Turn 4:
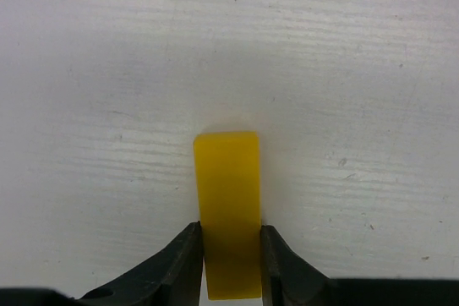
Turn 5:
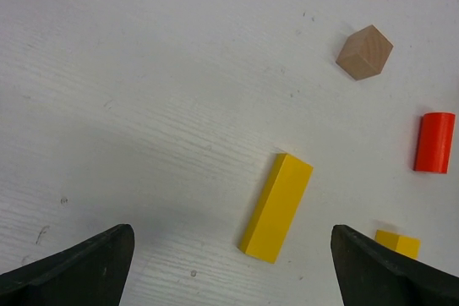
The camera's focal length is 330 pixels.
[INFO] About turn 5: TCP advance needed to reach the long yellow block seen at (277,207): 0.065 metres
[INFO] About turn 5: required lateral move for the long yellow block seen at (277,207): Right
